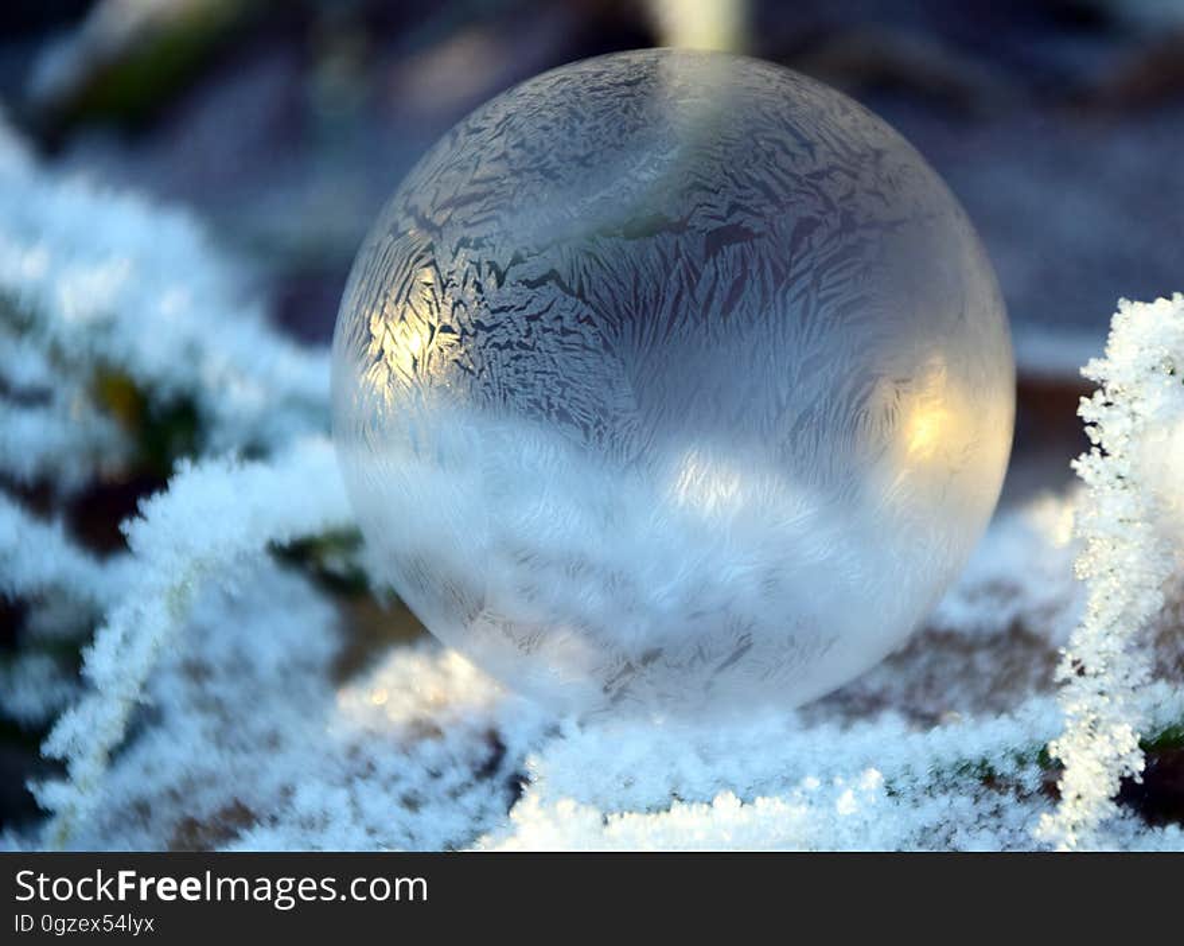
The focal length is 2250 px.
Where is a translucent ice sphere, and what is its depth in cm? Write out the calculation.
Position in the image: (673, 384)
Edge pixels: (334, 384), (1012, 389)
Size in pixels = √((1012 - 334)² + (389 - 384)²) = 678 px
Physical size ≈ 4.5 cm
Depth = focal length × physical size / size in pixels = 2250 × 4.5 / 678 = 14.9 cm
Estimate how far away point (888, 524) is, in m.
0.151
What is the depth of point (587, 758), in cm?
16.5
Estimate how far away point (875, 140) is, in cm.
15.5
